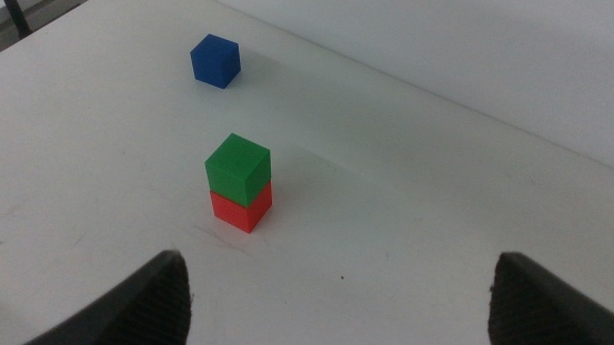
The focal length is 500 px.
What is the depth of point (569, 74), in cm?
62.7
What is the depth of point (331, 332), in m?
0.520
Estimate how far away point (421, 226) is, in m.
0.606
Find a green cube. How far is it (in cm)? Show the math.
Location: (238, 165)
Edges: (211, 155), (266, 183)
Apparent span = sqrt((266 - 211)**2 + (183 - 155)**2) = 62 px
Physical span ~ 7.0 cm
Distance from the camera = focal length * physical span / apparent span = 500 * 7.0 / 62 = 56.5 cm
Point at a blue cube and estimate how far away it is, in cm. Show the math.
Location: (215, 52)
Edges: (190, 52), (239, 69)
Apparent span = sqrt((239 - 190)**2 + (69 - 52)**2) = 52 px
Physical span ~ 7.5 cm
Distance from the camera = focal length * physical span / apparent span = 500 * 7.5 / 52 = 72.1 cm
